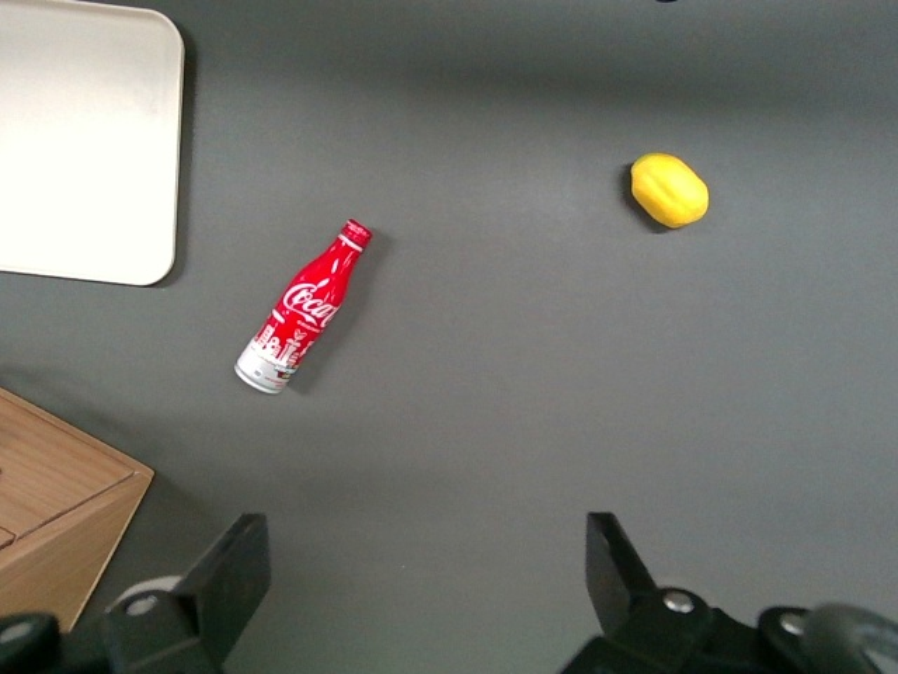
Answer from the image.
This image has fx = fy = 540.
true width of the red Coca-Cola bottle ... 4.8 cm
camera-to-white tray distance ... 53.6 cm
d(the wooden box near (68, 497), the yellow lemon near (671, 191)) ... 61.4 cm
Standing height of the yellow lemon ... 4.7 cm
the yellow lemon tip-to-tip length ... 8.0 cm
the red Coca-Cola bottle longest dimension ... 18.9 cm
